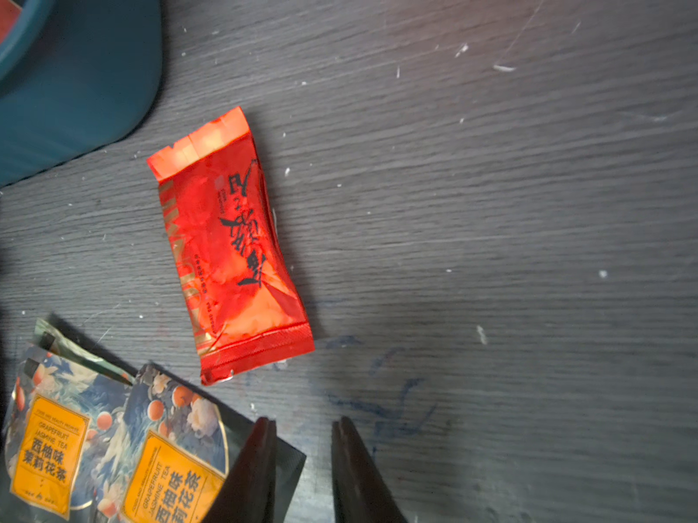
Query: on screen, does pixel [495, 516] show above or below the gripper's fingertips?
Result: Below.
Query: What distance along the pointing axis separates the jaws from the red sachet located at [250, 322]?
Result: Around 0.036 metres.
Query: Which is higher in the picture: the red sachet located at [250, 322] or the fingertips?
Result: The red sachet located at [250, 322].
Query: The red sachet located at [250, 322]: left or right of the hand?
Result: Left.
